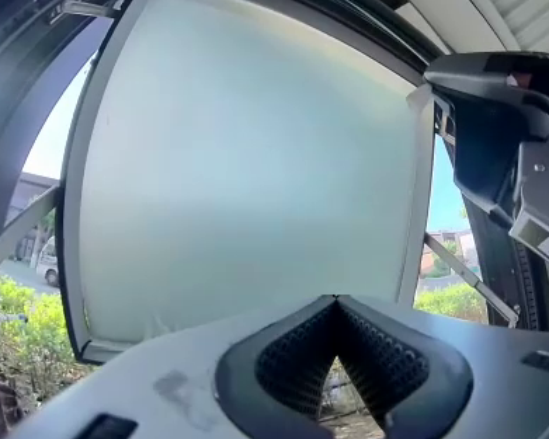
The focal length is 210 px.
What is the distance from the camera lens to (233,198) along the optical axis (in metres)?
0.395

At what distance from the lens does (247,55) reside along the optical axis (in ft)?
1.180

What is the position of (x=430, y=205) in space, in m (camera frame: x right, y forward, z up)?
(0.420, 0.476, 0.030)

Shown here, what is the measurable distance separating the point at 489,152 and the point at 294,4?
19.33 inches

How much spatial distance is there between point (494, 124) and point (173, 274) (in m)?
0.469

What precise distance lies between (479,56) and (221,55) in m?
0.425

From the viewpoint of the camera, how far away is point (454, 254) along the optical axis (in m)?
0.408

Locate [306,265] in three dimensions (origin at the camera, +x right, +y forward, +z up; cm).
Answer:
(6.6, 44.9, -10.0)

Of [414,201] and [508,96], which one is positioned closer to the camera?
[508,96]

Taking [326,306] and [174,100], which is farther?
[174,100]

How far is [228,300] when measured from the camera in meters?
0.411

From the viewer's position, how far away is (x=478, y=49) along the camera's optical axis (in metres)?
0.689

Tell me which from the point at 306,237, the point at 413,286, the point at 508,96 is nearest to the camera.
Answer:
the point at 508,96

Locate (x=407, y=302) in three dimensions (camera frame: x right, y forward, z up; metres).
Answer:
(0.362, 0.510, -0.249)

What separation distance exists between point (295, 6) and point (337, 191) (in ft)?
1.408

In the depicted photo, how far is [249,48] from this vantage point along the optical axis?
35.8cm

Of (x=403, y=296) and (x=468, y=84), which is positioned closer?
(x=468, y=84)

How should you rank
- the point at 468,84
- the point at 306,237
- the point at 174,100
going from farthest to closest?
the point at 306,237
the point at 174,100
the point at 468,84

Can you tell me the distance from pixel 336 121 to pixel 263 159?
0.626ft

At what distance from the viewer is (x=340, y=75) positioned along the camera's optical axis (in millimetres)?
413

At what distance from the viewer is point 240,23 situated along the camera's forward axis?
1.125 feet

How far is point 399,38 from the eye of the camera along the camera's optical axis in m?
0.332

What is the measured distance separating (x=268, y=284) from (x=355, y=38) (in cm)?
59.8
